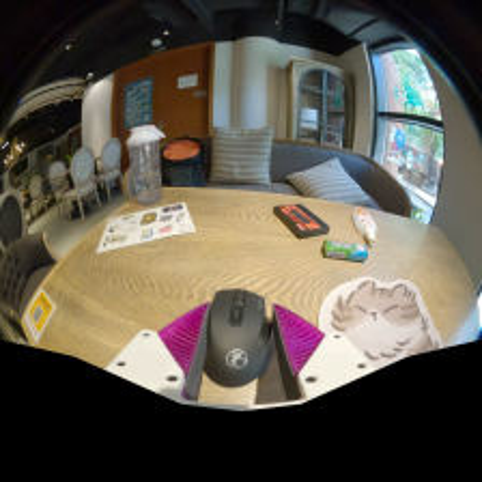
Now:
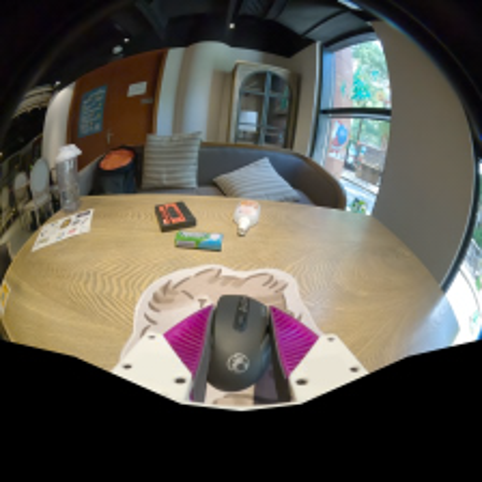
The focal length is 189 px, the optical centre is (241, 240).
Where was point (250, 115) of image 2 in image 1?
[310, 112]
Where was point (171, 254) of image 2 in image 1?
[324, 266]
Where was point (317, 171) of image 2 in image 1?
[383, 175]
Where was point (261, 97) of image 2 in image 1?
[320, 95]
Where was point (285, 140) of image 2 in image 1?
[343, 140]
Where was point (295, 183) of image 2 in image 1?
[365, 187]
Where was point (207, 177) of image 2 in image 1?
[280, 174]
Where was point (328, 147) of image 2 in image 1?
[387, 150]
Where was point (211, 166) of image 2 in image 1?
[283, 163]
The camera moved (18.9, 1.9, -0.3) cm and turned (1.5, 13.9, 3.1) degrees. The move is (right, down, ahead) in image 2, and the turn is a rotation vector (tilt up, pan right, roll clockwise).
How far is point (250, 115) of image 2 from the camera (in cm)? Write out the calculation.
Same point in image 1: (310, 112)
Lens distortion: too large to triangulate
Depth by eye ≈ 195.6 cm
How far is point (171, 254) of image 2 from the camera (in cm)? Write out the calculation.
Same point in image 1: (324, 266)
Lens distortion: too large to triangulate
Depth by eye ≈ 31.5 cm
